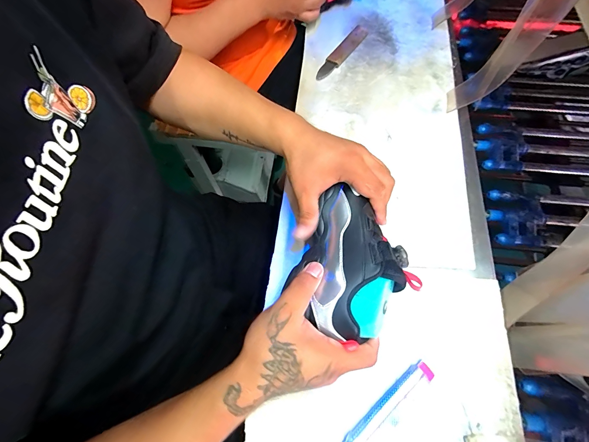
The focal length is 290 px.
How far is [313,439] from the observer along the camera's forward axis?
31.6cm

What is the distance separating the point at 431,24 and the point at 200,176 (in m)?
0.74

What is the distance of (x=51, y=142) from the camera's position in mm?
225

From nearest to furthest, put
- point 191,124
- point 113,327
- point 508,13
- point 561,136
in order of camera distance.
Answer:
point 113,327 < point 191,124 < point 561,136 < point 508,13

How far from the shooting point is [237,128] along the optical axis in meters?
0.37

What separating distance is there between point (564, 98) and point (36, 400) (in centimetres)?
90.0

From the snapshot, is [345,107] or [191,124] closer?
[191,124]

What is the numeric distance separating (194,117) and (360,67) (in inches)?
13.53

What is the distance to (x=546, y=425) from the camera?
34.4cm

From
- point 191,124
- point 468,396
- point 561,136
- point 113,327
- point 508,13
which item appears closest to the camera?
point 113,327

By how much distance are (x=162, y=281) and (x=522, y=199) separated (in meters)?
0.56

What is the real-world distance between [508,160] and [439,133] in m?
0.14

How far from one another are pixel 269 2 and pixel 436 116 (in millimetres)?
359

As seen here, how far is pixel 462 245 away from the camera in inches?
15.81

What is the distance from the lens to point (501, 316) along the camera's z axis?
14.06 inches

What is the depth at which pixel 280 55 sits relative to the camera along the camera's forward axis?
66.6 cm

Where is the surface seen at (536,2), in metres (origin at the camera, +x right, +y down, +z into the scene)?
(0.323, -0.291, 0.384)

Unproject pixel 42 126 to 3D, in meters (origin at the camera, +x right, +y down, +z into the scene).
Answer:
(-0.185, -0.069, 0.219)

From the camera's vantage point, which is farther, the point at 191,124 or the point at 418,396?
the point at 191,124

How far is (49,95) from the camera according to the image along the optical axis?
228 mm

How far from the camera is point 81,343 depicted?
0.864 feet

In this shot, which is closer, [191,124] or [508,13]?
[191,124]

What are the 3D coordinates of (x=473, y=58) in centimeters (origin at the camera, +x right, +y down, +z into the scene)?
(38.5, -35.0, 62.3)
